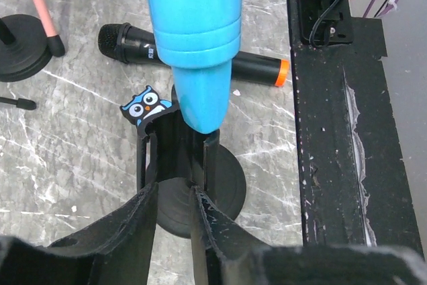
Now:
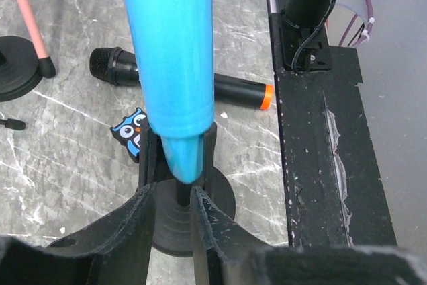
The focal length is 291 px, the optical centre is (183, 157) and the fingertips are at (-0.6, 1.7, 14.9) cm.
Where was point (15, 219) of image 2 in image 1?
[28, 197]
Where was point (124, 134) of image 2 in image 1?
[134, 113]
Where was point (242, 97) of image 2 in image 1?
[256, 73]
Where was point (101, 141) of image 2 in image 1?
[111, 120]
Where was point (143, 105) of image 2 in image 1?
[153, 83]
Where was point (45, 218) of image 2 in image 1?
[57, 196]
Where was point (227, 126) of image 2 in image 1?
[240, 104]
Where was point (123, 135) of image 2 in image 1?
[133, 114]
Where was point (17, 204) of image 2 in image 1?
[30, 182]
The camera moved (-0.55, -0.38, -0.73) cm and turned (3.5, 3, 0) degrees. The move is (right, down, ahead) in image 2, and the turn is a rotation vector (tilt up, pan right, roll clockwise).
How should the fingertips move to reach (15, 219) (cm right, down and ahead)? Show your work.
Match in image 1: (28, 197)
Lens distortion: small
Without the rotation = (28, 197) rotated by (-3.5, -3, 0) degrees = (6, 217)
Disparity in x = 6 - 15 = -9 px, too small to triangulate
Depth by eye ≈ 33.0 cm
Right of the camera ≈ -19.3 cm
Down from the camera ≈ 7.1 cm
Offset = (right, down, depth) - fingertips = (-19.3, 7.1, 33.0) - (-0.6, 1.7, 14.9) = (-18.7, 5.4, 18.1) cm
Is that point where the fingertips would close? no
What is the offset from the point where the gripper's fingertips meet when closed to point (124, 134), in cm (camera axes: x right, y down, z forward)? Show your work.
Match in image 1: (134, 113)
Lens distortion: small
Without the rotation = (134, 113) rotated by (-3.5, -3, 0) degrees = (119, 131)
Disparity in x = 119 - 124 = -5 px, too small to triangulate
Depth by eye ≈ 35.6 cm
Right of the camera = (x - centre x) · depth / focal length = (124 - 183) · 35.6 / 291 = -7.2 cm
Down from the camera = (y - centre y) · depth / focal length = (134 - 157) · 35.6 / 291 = -2.8 cm
Offset = (right, down, depth) - fingertips = (-7.2, -2.8, 35.6) - (-0.6, 1.7, 14.9) = (-6.6, -4.5, 20.7) cm
Is that point where the fingertips would close? no
